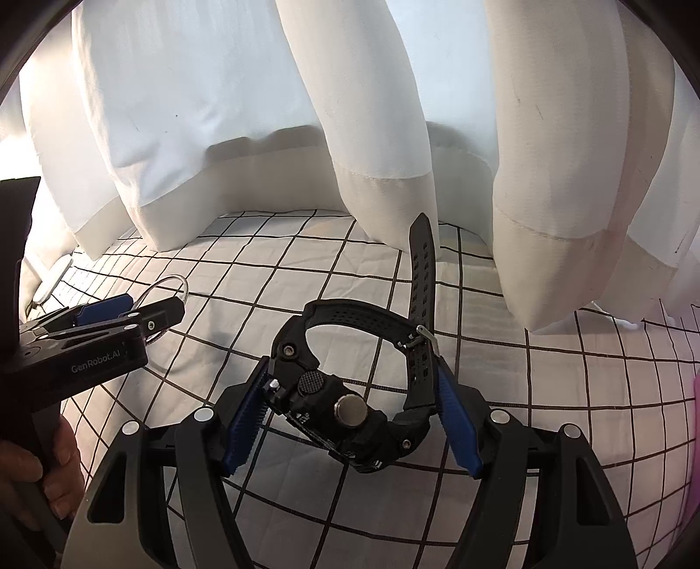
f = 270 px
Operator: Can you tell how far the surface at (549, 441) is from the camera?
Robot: That's 0.061 meters.
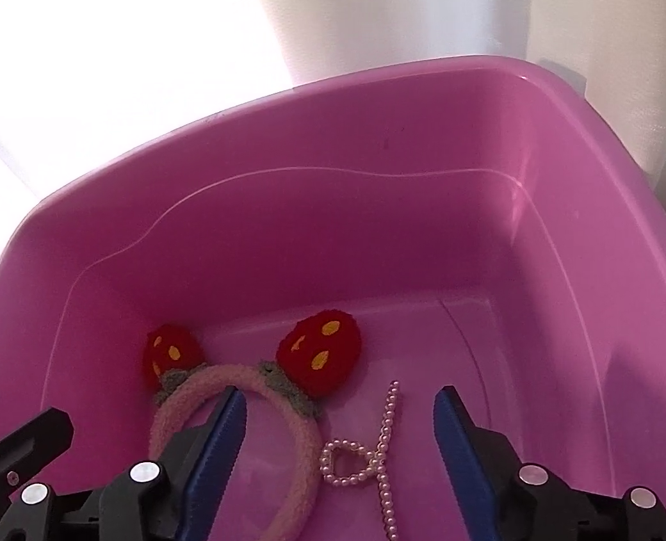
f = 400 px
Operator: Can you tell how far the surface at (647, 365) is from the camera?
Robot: That's 0.101 meters.
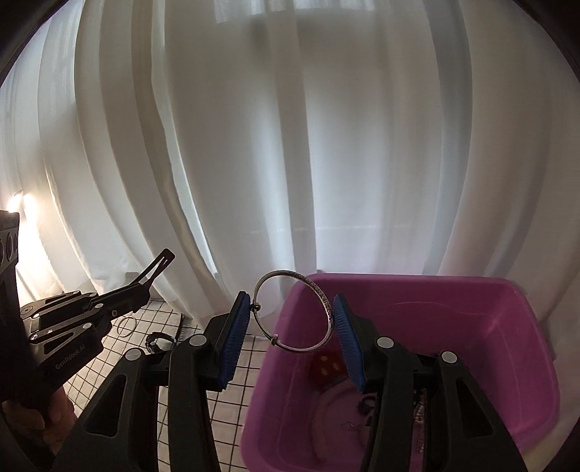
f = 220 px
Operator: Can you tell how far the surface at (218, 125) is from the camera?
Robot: That's 0.230 meters.
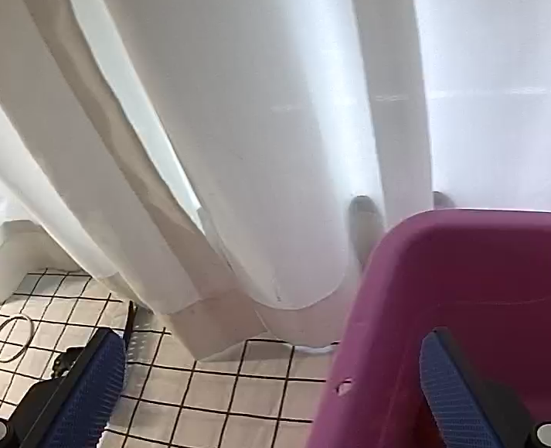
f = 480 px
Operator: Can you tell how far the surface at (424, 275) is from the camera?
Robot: That's 0.259 meters.
